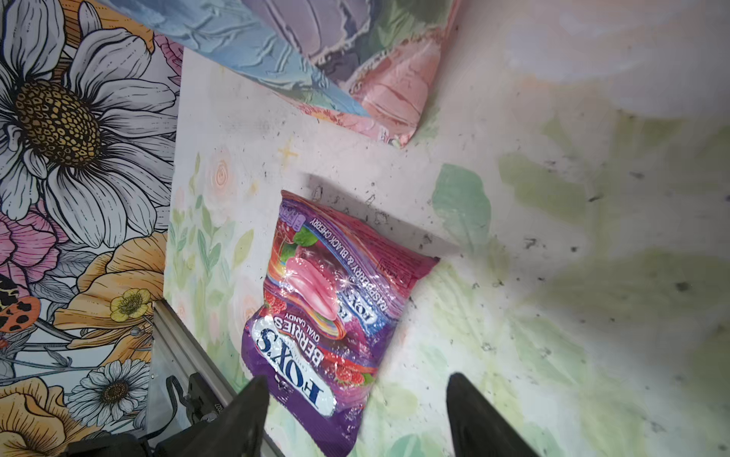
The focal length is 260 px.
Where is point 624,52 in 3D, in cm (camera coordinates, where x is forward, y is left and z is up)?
(10.7, -11.1, 7.3)

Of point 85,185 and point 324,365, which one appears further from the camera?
point 85,185

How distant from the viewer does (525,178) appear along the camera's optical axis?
0.126 m

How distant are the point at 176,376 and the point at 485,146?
522 millimetres

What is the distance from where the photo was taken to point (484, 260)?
5.44 inches

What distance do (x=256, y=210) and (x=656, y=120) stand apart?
0.289 metres

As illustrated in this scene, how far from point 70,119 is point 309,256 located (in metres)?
0.442

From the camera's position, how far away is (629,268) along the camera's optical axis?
4.18 inches

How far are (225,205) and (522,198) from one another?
312 millimetres

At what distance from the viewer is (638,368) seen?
105mm

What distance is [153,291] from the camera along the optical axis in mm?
479

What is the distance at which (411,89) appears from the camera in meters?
0.122

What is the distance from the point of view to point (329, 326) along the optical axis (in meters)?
0.175

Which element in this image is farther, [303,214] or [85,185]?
[85,185]

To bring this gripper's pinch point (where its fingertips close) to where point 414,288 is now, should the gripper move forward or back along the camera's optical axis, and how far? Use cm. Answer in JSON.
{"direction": "forward", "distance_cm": 6.9}

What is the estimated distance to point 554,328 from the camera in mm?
121

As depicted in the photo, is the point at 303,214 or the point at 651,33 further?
the point at 303,214

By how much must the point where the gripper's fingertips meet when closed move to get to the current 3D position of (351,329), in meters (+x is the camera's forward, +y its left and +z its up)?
(0.067, 0.005, -0.003)

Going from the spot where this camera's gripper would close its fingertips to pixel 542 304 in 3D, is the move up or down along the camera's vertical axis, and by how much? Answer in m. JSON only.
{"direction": "up", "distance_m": 0.021}

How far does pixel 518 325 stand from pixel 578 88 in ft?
0.350

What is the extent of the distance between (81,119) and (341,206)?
43.3 cm

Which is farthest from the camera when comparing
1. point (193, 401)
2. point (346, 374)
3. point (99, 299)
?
point (99, 299)

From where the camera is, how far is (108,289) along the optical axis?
42.9 centimetres

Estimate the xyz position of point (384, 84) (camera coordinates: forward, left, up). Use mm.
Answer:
(113, -12, 63)

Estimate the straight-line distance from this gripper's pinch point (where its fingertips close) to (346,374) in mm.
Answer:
83

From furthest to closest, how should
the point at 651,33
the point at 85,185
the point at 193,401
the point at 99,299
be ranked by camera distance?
the point at 99,299 → the point at 85,185 → the point at 193,401 → the point at 651,33

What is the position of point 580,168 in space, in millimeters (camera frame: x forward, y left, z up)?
(115, -100, 30)
